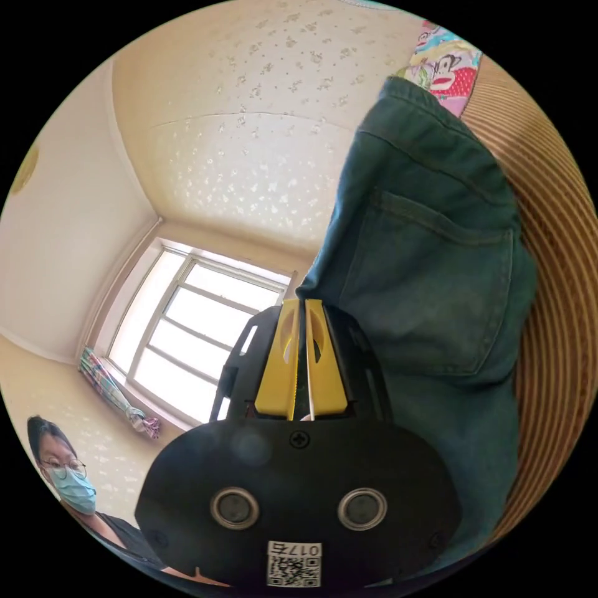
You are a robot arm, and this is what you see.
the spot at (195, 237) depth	1.79 m
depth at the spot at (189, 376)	1.47 m
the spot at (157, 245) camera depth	1.82 m
